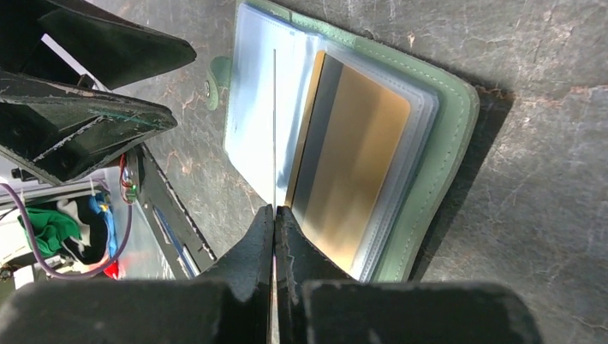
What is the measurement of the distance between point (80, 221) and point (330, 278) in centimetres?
97.3

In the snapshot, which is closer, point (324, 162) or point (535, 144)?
point (535, 144)

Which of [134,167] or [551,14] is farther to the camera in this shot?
[134,167]

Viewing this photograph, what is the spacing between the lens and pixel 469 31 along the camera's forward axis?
0.363ft

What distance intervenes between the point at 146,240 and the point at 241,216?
0.371 meters

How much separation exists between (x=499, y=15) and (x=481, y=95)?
22 mm

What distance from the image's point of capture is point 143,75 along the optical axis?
23.2cm

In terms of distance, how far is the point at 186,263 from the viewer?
1.312 ft

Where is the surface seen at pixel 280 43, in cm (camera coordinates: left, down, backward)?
(1.1, -6.0, -17.2)

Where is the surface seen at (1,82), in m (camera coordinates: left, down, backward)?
(0.142, -0.042, -0.162)

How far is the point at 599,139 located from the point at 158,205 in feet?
1.494

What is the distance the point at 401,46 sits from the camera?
131mm

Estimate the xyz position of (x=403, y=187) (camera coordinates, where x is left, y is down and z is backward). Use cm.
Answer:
(-3.3, 0.5, -12.7)

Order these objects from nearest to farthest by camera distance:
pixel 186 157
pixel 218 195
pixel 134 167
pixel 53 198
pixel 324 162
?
pixel 324 162
pixel 218 195
pixel 186 157
pixel 134 167
pixel 53 198

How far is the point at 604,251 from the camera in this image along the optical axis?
94 mm

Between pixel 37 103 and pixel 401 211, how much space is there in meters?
0.173

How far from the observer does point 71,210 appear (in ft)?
2.785

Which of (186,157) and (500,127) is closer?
(500,127)

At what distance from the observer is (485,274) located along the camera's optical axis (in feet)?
0.394

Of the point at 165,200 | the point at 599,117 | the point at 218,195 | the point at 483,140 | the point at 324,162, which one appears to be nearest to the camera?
the point at 599,117

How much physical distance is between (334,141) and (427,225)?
4.8 centimetres

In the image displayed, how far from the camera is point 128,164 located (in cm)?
54.1

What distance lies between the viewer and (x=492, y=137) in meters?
0.111
